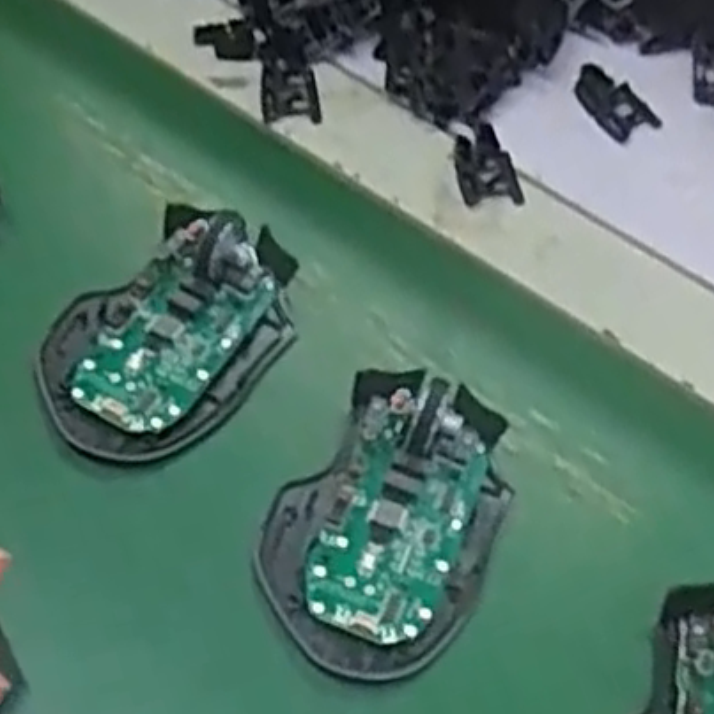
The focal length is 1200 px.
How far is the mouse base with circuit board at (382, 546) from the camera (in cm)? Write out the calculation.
Endpoints: (476, 397), (303, 655)
Real size ≈ 10.8 cm
Size in the image = √((476 − 303)² + (655 − 397)²) = 311 px
Depth = focal length × real size ÷ size in the image = 1200 × 10.8 ÷ 311 = 41.7 cm
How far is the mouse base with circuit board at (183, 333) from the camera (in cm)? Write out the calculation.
Endpoints: (270, 230), (63, 441)
Real size ≈ 11.2 cm
Size in the image = √((270 − 63)² + (441 − 230)²) = 296 px
Depth = focal length × real size ÷ size in the image = 1200 × 11.2 ÷ 296 = 45.4 cm
